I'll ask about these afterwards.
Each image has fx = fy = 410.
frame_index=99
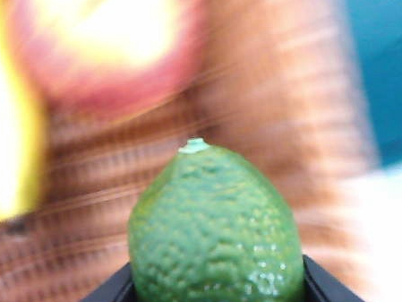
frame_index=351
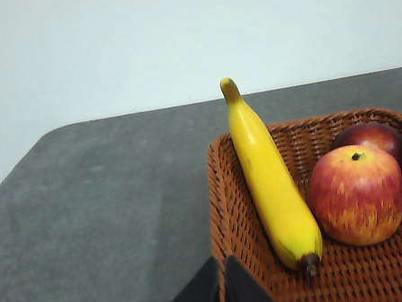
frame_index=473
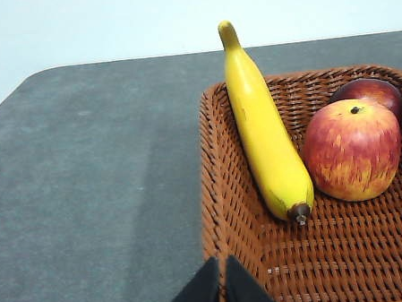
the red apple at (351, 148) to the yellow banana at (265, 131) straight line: 0.073 m
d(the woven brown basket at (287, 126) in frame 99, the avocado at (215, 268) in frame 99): 0.078 m
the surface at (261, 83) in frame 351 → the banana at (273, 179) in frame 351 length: 0.417 m
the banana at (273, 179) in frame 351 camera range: 0.332 m
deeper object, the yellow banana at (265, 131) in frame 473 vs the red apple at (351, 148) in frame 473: the yellow banana
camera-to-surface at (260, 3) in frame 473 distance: 0.673 m
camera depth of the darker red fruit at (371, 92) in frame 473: 0.327 m
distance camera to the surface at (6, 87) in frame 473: 0.742 m
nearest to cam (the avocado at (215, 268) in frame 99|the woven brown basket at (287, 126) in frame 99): the avocado
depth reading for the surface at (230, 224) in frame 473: 0.239 m
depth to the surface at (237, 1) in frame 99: 0.155 m
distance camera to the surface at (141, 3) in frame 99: 0.138 m
